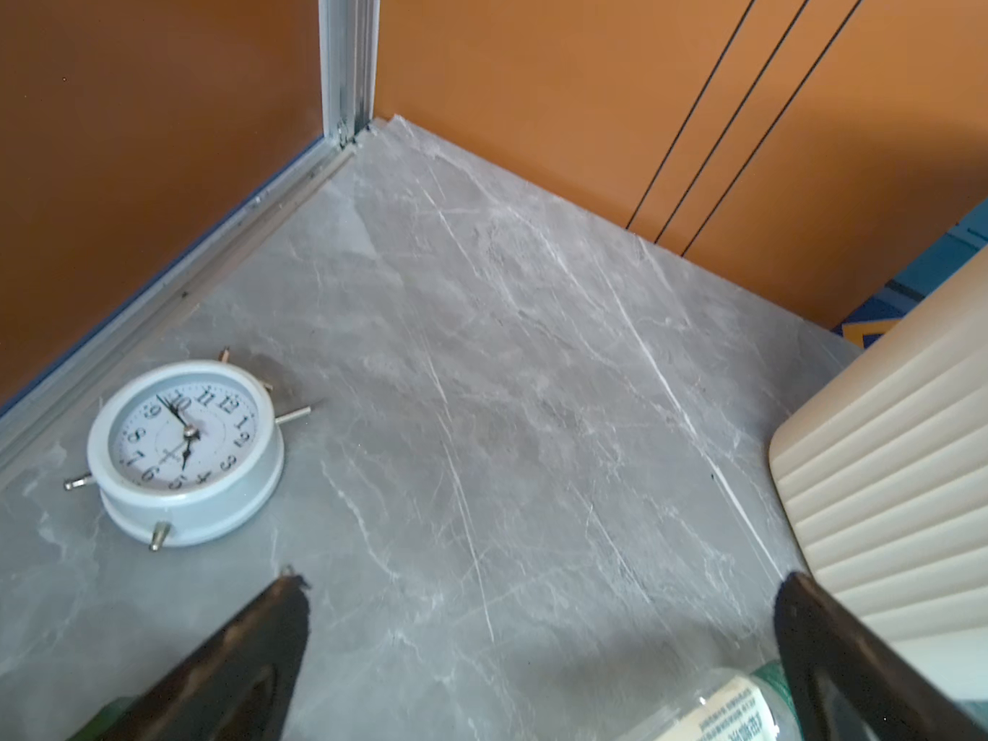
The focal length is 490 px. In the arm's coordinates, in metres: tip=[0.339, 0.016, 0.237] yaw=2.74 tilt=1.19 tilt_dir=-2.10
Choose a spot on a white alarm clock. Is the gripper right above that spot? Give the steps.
White alarm clock: pixel (186, 451)
Spot straight below the gripper: (401, 711)
Gap right in the picture ≈ -0.133 m
Gap up in the picture ≈ 0.098 m
Picture right, in the arm's axes = (cos(yaw), sin(yaw)) = (cos(2.74), sin(2.74)) = (-0.920, 0.391)
Picture up, in the arm's axes = (-sin(yaw), cos(yaw)) = (-0.391, -0.920)
Move = gap right · picture right + gap up · picture up = -0.133 · (-0.920, 0.391) + 0.098 · (-0.391, -0.920) = (0.084, -0.142) m
Goal = tip + move = (0.339, 0.016) + (0.084, -0.142) = (0.423, -0.126) m
Length of the move = √(0.084² + (-0.142)²) = 0.165 m
Lined up (within 0.02 m)? 0.165 ≥ 0.02, so no
